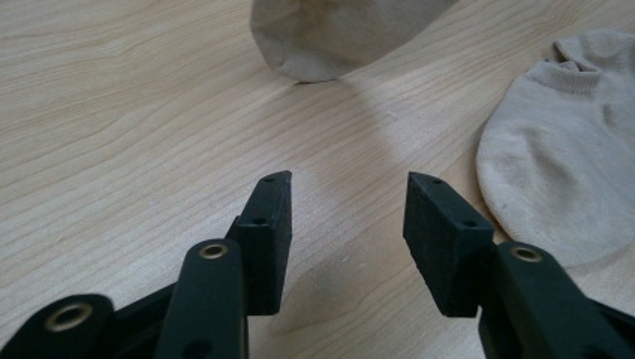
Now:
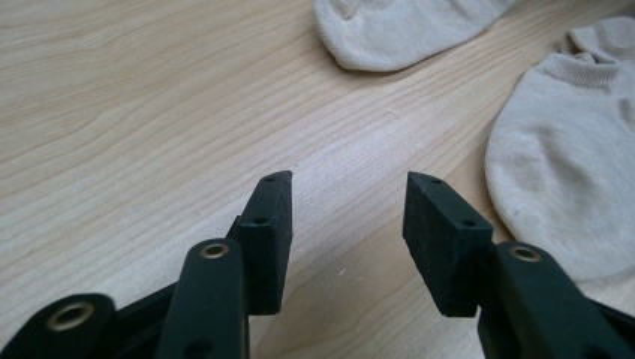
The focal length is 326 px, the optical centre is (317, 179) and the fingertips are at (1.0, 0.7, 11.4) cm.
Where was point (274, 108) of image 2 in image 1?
[283, 110]
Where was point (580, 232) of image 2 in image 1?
[562, 224]
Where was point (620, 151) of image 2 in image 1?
[600, 151]
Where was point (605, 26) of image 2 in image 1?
[589, 37]
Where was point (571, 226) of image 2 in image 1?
[554, 219]
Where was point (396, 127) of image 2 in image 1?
[395, 129]
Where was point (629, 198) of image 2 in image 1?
[607, 192]
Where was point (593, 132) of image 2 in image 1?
[576, 134]
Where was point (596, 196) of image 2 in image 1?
[577, 191]
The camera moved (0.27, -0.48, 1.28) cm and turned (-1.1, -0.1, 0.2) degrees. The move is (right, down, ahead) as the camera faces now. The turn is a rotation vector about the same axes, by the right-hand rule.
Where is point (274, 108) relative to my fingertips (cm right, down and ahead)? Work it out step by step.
Match in image 1: (283, 110)
Lens distortion: small
With the camera's turn undone = (283, 110) rotated by (1.1, 0.1, -0.2) degrees = (283, 104)
Shift in x = 283 - 274 = 9 px, too small to triangulate
Depth ≈ 16.4 cm
Right of the camera = (x - centre x) * depth / focal length = (274 - 317) * 16.4 / 326 = -2.2 cm
Down from the camera = (y - centre y) * depth / focal length = (108 - 179) * 16.4 / 326 = -3.6 cm
Offset = (right, down, depth) - fingertips = (-2.2, -3.6, 16.4) - (1.0, 0.7, 11.4) = (-3.2, -4.3, 5.0) cm
Would closing now pinch that exact spot? no
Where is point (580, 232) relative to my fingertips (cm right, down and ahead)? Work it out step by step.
Match in image 1: (562, 224)
Lens distortion: small
With the camera's turn undone = (562, 224) rotated by (1.1, 0.1, -0.2) degrees = (562, 217)
Shift in x = 562 - 580 = -18 px
Pixels from centre = 562 - 317 = 245 px
Depth = (focal length * move right - pixels from centre * move ahead) / shift = (326 * 0.27 - 245 * 1.28) / (-18) = (88.02 - 313.6) / (-18) = -225.58 / (-18) = 12.5 cm
Right of the camera = (x - centre x) * depth / focal length = (580 - 317) * 12.5 / 326 = 10.1 cm
Down from the camera = (y - centre y) * depth / focal length = (232 - 179) * 12.5 / 326 = 2.0 cm
Offset = (right, down, depth) - fingertips = (10.1, 2.0, 12.5) - (1.0, 0.7, 11.4) = (9.1, 1.3, 1.1) cm
Would closing now pinch that exact spot? no
